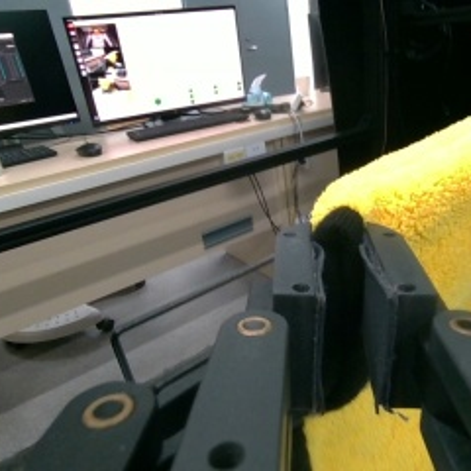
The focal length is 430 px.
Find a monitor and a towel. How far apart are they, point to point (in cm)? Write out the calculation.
Monitor: at (157, 57), depth ~ 152.1 cm
Towel: at (462, 191), depth ~ 12.6 cm
Gap in the image plane ~ 81.7 cm
Depth gap = 152.1 - 12.6 = 139.5 cm
Distance = sqrt(gap in the image plane**2 + depth gap**2) = sqrt(81.7**2 + 139.5**2) = 161.7 cm
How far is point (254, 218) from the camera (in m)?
1.606
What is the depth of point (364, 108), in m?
1.418
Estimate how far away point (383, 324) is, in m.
0.076
